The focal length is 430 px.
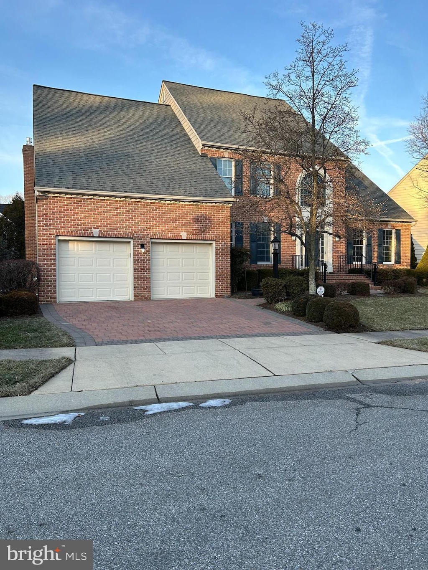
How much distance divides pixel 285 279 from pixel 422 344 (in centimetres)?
625

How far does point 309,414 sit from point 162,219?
12.1m

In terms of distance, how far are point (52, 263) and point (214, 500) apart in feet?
42.5

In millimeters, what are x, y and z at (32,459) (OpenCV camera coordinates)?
(-1626, 1568, 3844)

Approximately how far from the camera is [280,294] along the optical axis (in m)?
14.7

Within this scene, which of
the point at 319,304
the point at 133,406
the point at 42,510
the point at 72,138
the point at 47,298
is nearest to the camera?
the point at 42,510

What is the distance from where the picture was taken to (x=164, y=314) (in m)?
12.7

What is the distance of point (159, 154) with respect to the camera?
18.2 metres

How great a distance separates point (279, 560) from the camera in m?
2.50

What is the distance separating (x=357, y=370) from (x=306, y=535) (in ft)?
15.9

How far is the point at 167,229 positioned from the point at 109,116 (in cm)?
730

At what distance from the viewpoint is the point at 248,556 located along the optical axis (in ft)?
8.32

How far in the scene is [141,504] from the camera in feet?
10.2

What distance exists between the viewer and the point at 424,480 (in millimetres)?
3496

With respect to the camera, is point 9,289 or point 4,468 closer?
point 4,468

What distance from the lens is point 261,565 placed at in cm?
246

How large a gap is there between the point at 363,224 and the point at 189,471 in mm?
12007

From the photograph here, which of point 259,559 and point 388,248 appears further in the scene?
point 388,248

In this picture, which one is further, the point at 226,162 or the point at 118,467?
the point at 226,162

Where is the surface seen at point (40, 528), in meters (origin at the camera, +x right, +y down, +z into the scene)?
(-1.13, 1.58, 2.78)

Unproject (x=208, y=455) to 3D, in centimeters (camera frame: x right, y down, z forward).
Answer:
(-5, 158, 396)

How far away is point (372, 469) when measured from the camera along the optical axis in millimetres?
3666

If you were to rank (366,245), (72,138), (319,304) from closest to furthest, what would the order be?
1. (319,304)
2. (72,138)
3. (366,245)
